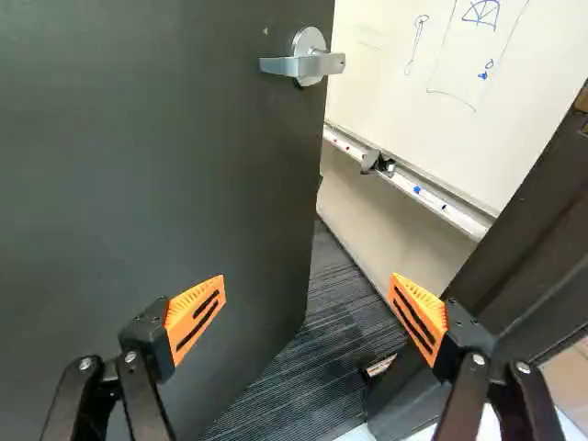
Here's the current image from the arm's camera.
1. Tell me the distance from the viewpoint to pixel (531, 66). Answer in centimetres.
40.9
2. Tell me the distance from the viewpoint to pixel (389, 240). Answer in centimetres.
109.5
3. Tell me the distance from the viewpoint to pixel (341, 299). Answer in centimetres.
114.6
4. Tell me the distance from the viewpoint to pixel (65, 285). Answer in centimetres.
23.7
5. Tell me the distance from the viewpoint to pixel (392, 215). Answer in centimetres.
104.2
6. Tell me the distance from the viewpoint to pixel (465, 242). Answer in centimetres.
74.9
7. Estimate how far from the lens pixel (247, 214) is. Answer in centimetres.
42.3
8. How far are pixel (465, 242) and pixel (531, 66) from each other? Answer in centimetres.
51.1
